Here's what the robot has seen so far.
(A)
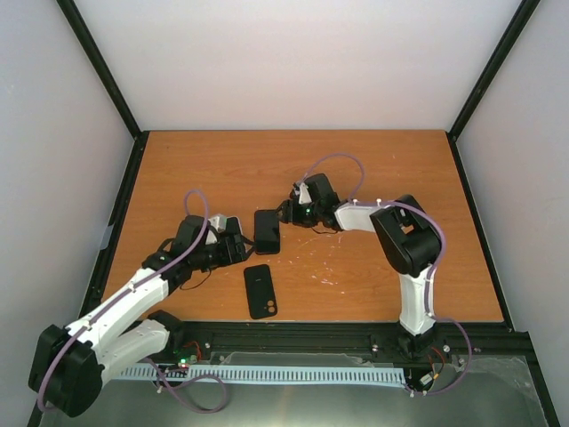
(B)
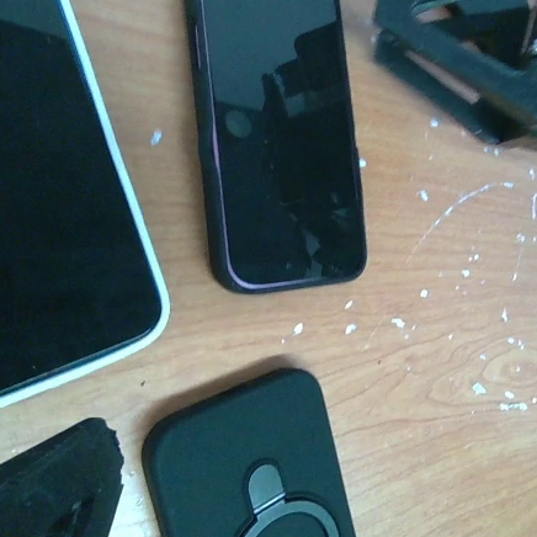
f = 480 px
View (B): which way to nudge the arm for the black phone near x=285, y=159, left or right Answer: Easy: left.
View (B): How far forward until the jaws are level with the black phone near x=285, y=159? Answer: Approximately 13.1 centimeters.
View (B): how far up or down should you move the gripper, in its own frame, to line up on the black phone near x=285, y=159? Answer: 2.9 centimeters up relative to the gripper axis.
